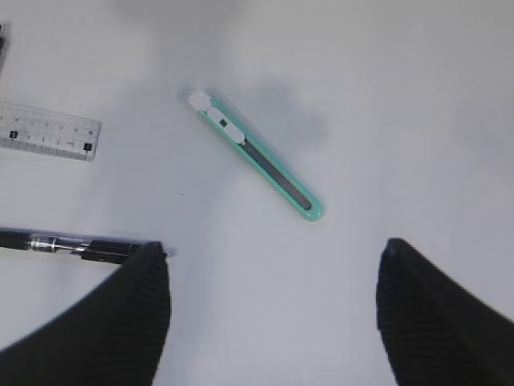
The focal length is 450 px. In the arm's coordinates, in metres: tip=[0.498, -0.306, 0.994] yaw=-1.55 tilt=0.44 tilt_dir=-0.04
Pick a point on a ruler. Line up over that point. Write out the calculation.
Ruler: pixel (13, 126)
Spot straight below the gripper: (258, 198)
Offset right in the image ~ -0.173 m
Offset up in the image ~ 0.053 m
Image right, in the arm's axes = (cos(yaw), sin(yaw)) = (cos(-1.55), sin(-1.55)) = (0.021, -1.000)
Image up, in the arm's axes = (-sin(yaw), cos(yaw)) = (1.000, 0.021)
Move = offset right * image right + offset up * image up = -0.173 * (0.021, -1.000) + 0.053 * (1.000, 0.021) = (0.049, 0.174) m
Target = tip + move = (0.498, -0.306) + (0.049, 0.174) = (0.547, -0.132) m
Length of the move = sqrt(0.049**2 + 0.174**2) = 0.181 m
Already lined up (within 0.02 m)? 0.181 >= 0.02, so no
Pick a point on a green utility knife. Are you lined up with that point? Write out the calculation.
Green utility knife: pixel (208, 107)
Spot straight below the gripper: (258, 198)
Offset right in the image ~ -0.036 m
Offset up in the image ~ 0.066 m
Image right, in the arm's axes = (cos(yaw), sin(yaw)) = (cos(-1.55), sin(-1.55)) = (0.021, -1.000)
Image up, in the arm's axes = (-sin(yaw), cos(yaw)) = (1.000, 0.021)
Move = offset right * image right + offset up * image up = -0.036 * (0.021, -1.000) + 0.066 * (1.000, 0.021) = (0.065, 0.037) m
Target = tip + move = (0.498, -0.306) + (0.065, 0.037) = (0.563, -0.269) m
Length of the move = sqrt(0.065**2 + 0.037**2) = 0.075 m
Lined up (within 0.02 m)? 0.075 >= 0.02, so no
